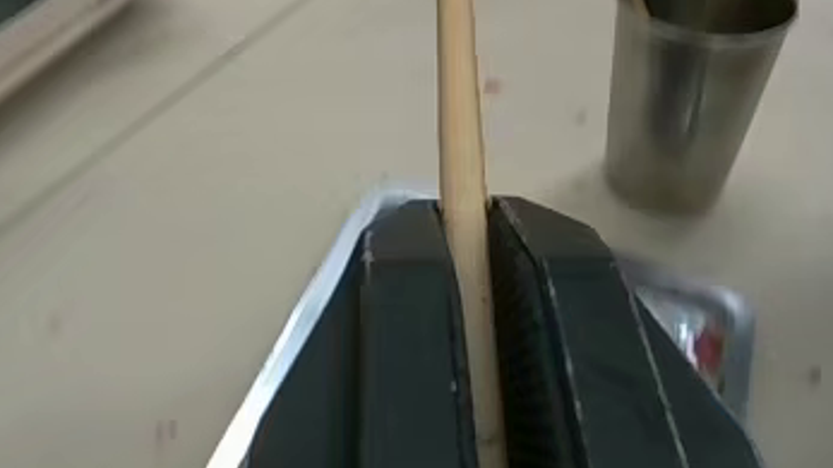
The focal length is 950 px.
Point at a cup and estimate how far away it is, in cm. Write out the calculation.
Position in the image: (694, 61)
Edges: (616, 51), (755, 110)
Size in the image = sqrt((755 - 616)^2 + (110 - 51)^2) = 151 px
Real size: about 5.1 cm
Depth = focal length * real size / size in the image = 950 * 5.1 / 151 = 32.1 cm
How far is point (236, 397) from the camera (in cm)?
28.7
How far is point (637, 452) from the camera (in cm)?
6.1
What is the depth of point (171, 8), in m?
0.459
